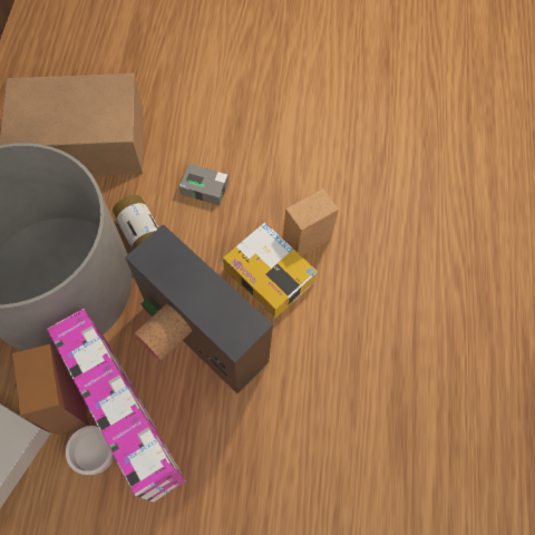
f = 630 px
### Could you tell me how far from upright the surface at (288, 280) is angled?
Roughly 90 degrees

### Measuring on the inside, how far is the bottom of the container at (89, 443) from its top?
Roughly 2.0 cm

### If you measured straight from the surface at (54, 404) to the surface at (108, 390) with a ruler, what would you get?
Roughly 5.7 cm

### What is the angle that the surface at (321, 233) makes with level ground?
Roughly 90 degrees

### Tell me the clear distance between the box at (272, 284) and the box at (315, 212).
Roughly 0.6 cm

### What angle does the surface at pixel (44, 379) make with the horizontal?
Roughly 0 degrees

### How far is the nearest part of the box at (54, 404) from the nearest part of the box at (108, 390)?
Roughly 0.5 cm

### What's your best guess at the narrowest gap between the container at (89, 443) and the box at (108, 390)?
Roughly 0.5 cm

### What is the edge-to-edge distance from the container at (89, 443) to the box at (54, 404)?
Roughly 0.6 cm

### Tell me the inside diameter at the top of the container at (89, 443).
Roughly 4.8 cm

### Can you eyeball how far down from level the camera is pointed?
Roughly 67 degrees

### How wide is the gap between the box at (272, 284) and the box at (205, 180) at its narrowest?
Roughly 7.6 cm

